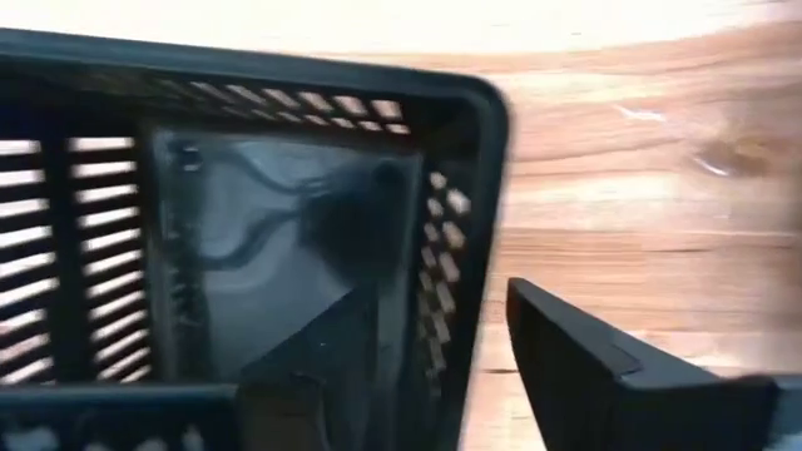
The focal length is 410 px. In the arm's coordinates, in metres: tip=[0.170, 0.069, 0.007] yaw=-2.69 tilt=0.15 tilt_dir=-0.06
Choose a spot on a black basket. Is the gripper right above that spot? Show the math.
Black basket: at (251, 226)
Where the gripper would land: (447, 295)
Gap right in the picture ≈ -0.068 m
Gap up in the picture ≈ 0.009 m
Picture right, in the arm's axes = (cos(yaw), sin(yaw)) = (cos(-2.69), sin(-2.69)) = (-0.900, -0.436)
Picture up, in the arm's axes = (-sin(yaw), cos(yaw)) = (0.436, -0.900)
Move = gap right × picture right + gap up × picture up = -0.068 × (-0.900, -0.436) + 0.009 × (0.436, -0.900) = (0.065, 0.022) m
Goal = tip + move = (0.170, 0.069) + (0.065, 0.022) = (0.235, 0.091) m
Distance to move = √(0.065² + 0.022²) = 0.069 m
Lined up (within 0.02 m)? 0.069 ≥ 0.02, so no
